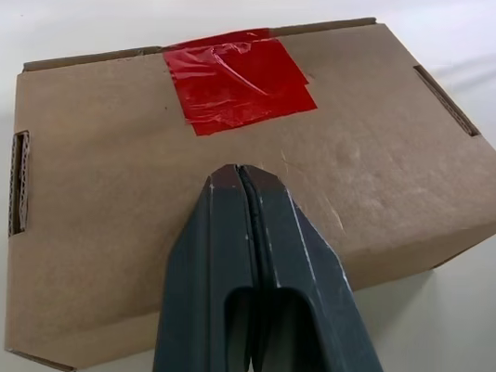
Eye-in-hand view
The breadth of the red tape is about 0.045 meters.
Of the red tape and the box, the more remote from the camera is the red tape.
Between the red tape @ <237, 79> and the box @ <387, 168>, the distance is 0.057 meters.
